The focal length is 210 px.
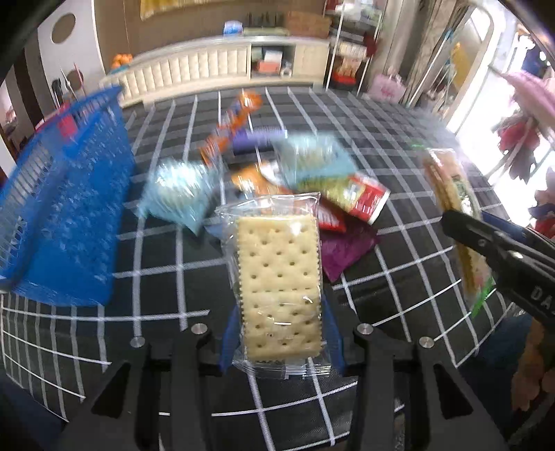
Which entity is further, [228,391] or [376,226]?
[376,226]

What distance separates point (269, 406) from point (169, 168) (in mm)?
244

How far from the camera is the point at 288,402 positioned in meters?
0.127

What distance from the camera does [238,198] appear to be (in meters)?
0.224

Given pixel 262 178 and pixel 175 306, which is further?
pixel 262 178

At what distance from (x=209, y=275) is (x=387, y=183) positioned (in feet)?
0.816

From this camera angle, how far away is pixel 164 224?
0.200 meters

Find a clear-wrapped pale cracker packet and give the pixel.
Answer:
[279, 277]

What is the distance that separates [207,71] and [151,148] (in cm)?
126.3

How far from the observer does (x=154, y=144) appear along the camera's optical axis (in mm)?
269

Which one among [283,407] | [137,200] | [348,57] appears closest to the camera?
[283,407]

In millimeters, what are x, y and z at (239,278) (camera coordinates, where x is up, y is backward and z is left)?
(-21, -97, 20)

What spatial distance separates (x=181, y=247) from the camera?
189 millimetres

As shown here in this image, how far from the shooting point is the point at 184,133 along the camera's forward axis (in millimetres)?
285

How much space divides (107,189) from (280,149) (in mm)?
196

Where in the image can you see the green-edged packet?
(451, 194)

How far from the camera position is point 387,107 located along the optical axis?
40.5 centimetres

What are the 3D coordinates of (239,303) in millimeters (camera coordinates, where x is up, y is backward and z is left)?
(-33, -93, 19)

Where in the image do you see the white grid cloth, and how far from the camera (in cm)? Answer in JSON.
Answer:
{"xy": [399, 277], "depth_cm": 19.1}

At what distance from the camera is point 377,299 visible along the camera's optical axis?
7.04 inches
